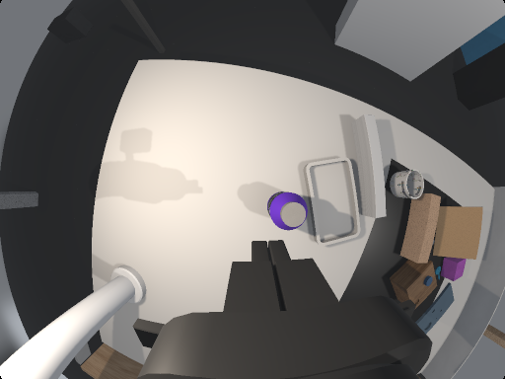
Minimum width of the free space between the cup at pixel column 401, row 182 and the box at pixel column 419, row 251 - 20 mm
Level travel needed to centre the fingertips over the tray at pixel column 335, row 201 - 131 mm
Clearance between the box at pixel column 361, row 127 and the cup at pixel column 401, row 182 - 53 mm
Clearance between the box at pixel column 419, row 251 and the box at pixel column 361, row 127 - 113 mm
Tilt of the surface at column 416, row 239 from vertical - 0°
